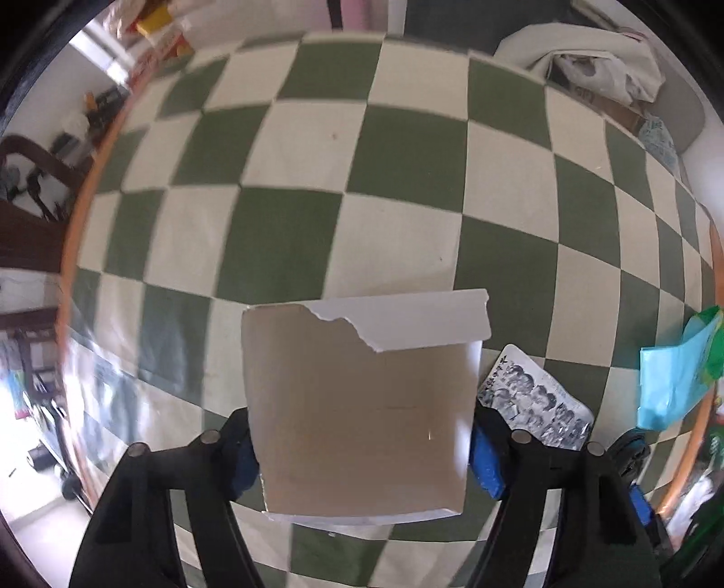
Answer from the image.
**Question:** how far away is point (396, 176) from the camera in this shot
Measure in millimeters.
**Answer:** Around 144 millimeters

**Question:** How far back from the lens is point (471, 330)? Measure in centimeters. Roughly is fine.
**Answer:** Around 7 centimeters

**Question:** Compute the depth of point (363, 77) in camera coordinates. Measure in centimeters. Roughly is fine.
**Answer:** Around 15 centimeters

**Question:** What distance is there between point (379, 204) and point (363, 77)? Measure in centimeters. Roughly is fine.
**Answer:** Around 11 centimeters

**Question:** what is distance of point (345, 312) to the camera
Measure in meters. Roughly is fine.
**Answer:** Around 0.08 meters

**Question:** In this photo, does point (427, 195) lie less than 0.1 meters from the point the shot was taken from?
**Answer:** No

